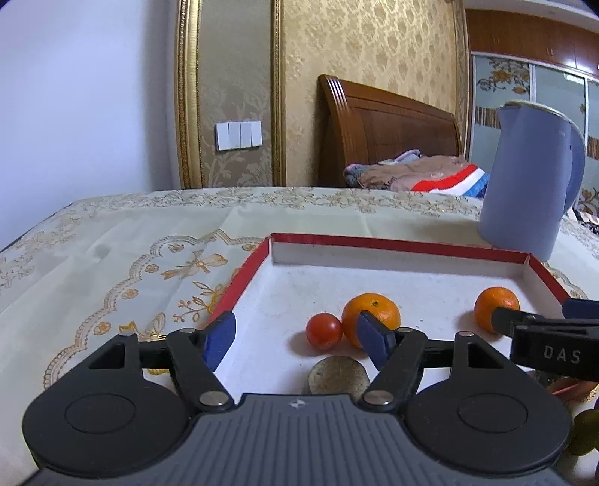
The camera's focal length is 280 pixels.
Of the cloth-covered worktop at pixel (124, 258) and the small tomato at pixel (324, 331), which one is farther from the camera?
That's the cloth-covered worktop.
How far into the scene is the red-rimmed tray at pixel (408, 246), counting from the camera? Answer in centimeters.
28.1 centimeters, roughly.
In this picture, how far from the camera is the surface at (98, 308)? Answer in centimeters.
Roughly 22.3 centimeters from the viewpoint.
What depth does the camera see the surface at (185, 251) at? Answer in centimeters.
I'd estimate 33.6 centimeters.
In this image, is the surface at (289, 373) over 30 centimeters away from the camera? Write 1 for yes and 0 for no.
0
